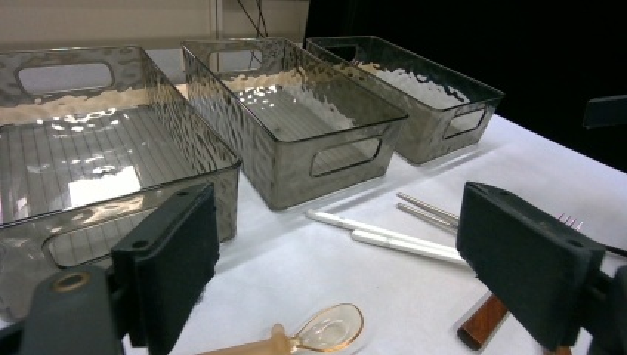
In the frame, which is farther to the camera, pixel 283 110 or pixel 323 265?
pixel 283 110

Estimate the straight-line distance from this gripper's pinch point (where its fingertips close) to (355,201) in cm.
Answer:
21.5

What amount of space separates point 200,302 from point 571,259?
21.3 centimetres

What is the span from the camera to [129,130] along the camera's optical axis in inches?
14.22

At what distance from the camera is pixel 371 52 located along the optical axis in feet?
1.918

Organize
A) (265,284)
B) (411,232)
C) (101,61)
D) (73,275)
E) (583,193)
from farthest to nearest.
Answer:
(583,193) > (101,61) > (411,232) > (265,284) > (73,275)

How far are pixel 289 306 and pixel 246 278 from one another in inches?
1.52

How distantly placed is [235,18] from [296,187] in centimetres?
99.0

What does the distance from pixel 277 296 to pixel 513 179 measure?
0.340m

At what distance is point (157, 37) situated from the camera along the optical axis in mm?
1005

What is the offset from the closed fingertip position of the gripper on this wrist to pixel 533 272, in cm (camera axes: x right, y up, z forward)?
(3.9, -1.3, -4.4)

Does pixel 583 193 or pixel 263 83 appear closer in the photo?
pixel 583 193

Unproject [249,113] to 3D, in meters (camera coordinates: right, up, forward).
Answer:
(-0.056, 0.057, 0.282)

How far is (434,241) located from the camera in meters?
0.299

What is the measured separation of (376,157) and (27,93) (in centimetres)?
37.2

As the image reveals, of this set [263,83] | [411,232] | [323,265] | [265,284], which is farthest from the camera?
[263,83]

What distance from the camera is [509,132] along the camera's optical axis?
517 mm

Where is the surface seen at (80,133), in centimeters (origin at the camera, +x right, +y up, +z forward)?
(-25.1, 4.8, 34.3)

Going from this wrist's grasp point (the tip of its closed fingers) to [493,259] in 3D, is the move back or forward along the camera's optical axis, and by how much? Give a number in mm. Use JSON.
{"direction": "back", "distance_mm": 32}

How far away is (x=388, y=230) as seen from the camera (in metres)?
0.301

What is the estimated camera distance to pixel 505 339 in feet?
0.751

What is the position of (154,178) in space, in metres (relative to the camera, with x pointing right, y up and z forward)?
(-0.152, 0.000, 0.305)

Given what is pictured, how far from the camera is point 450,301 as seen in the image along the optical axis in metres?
0.249

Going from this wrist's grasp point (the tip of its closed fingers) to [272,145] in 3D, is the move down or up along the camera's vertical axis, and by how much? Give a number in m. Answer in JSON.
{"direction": "up", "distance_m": 0.033}

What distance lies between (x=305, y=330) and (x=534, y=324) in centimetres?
16.8

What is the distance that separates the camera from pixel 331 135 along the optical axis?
27.2 cm

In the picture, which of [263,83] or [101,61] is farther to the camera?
[263,83]
